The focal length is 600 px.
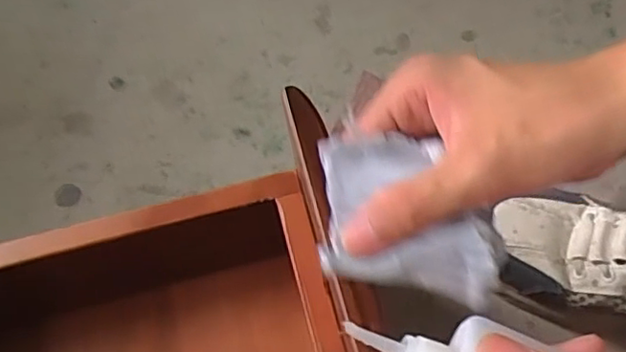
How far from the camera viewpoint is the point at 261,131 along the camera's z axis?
0.512 meters

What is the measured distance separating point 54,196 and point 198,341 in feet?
0.621

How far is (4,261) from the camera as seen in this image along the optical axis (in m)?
0.313

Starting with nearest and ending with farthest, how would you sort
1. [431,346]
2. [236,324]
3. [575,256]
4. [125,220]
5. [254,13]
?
[431,346]
[125,220]
[236,324]
[575,256]
[254,13]

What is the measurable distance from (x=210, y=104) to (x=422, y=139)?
11.63 inches

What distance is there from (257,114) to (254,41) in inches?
3.08

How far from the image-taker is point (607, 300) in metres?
0.408

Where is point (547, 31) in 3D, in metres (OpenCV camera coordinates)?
(0.229, -0.141, 0.585)

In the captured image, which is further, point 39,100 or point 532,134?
point 39,100

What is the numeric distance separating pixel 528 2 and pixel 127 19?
0.389 metres

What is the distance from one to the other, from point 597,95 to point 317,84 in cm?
32.5

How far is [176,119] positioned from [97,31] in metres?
0.124

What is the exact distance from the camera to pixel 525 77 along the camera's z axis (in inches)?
9.53

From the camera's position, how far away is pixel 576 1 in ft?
1.970

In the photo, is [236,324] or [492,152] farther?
[236,324]

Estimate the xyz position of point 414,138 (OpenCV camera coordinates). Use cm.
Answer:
(4.5, -1.7, 26.3)

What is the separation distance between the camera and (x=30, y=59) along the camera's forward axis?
0.527m

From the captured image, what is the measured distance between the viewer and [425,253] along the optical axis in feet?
0.792

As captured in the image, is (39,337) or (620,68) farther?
(39,337)

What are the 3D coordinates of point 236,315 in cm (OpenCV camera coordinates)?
(-4.7, 8.7, 37.4)

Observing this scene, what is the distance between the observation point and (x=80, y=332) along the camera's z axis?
38.4cm

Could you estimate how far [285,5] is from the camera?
577 millimetres

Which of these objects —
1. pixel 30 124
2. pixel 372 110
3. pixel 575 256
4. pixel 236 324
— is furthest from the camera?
pixel 30 124
